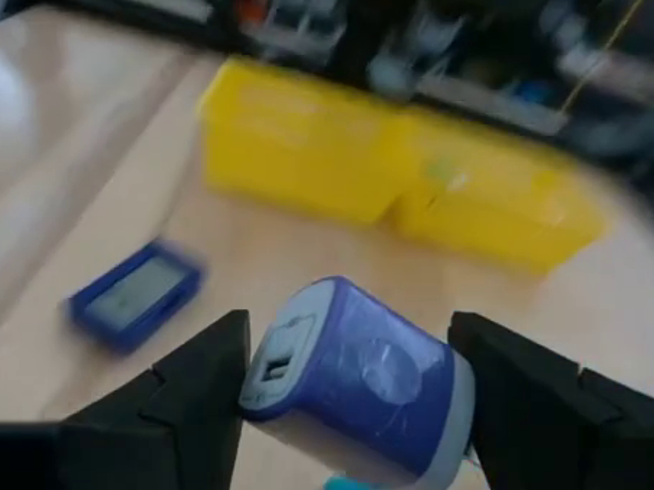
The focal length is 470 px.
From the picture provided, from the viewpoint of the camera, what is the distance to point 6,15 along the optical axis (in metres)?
0.445

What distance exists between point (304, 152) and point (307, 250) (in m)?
0.064

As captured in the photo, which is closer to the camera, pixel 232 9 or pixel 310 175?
pixel 310 175

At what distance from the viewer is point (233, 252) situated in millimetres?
279

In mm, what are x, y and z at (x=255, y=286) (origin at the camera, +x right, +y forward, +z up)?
(-41, 263, -24)

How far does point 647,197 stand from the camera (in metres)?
0.567

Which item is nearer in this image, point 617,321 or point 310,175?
point 310,175

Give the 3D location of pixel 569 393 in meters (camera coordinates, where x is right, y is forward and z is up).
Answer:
(0.034, 0.067, -0.021)

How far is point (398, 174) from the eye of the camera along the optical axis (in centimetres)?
31.0

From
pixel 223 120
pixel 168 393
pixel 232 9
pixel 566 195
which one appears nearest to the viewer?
pixel 168 393

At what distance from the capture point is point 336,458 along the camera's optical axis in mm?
83

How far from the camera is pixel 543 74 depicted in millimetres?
297

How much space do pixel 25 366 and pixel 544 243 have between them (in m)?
0.336

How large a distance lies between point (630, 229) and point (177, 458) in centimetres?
55.9

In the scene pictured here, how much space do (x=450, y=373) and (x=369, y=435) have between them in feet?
0.064

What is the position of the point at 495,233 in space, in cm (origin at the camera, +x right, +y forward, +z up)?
(12.5, 35.4, 0.9)

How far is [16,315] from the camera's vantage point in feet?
0.657

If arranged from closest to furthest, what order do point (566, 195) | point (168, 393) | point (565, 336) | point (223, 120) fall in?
point (168, 393), point (223, 120), point (565, 336), point (566, 195)

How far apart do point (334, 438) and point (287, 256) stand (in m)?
0.218

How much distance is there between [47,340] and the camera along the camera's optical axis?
0.643 feet

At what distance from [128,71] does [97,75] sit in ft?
0.111

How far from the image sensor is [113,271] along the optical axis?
220 mm

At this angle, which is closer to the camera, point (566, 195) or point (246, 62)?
point (566, 195)
